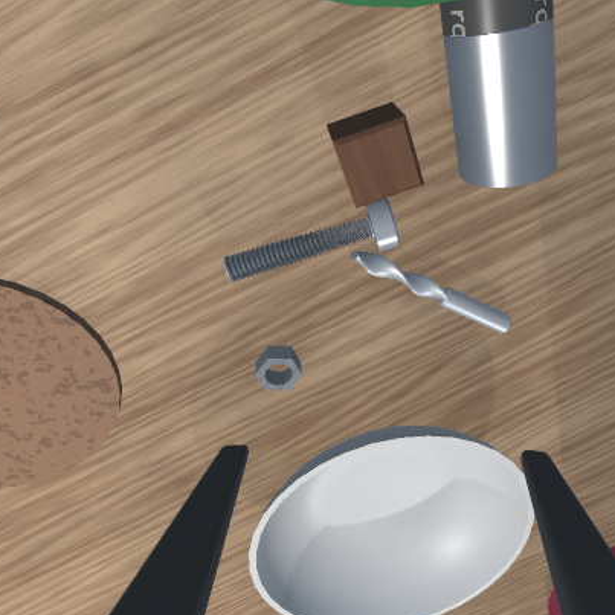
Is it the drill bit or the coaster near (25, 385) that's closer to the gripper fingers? The drill bit.
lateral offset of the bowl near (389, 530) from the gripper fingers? 3 mm to the right.
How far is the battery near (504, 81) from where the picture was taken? About 155 mm.
